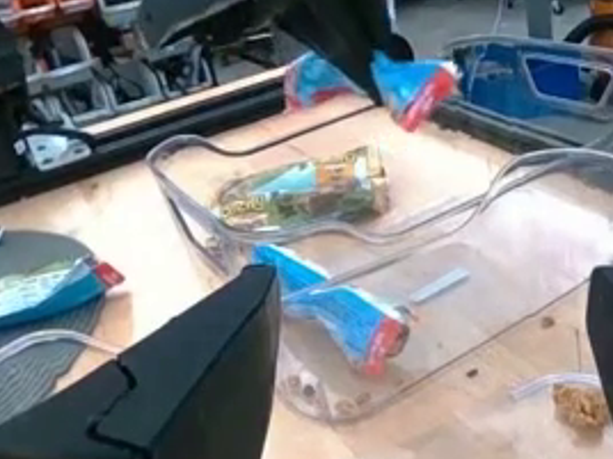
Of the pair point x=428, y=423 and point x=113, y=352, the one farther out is point x=113, y=352.
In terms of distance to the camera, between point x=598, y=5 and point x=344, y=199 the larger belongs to point x=598, y=5.
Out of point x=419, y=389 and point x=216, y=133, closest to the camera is point x=419, y=389.
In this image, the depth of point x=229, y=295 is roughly 94 mm.
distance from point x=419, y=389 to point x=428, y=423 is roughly 23 mm
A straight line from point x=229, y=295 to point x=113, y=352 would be 364 mm long.
